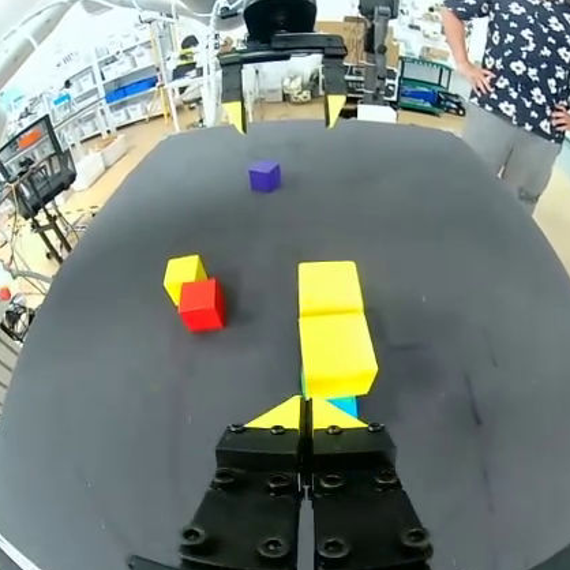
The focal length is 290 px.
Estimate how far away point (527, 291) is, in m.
0.252
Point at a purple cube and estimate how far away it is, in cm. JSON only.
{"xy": [263, 171], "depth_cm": 33.4}
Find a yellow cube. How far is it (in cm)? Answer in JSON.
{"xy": [340, 366], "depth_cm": 11.3}
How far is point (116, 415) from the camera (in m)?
0.174
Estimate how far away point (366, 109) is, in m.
2.005
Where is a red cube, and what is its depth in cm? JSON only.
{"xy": [201, 307], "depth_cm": 20.6}
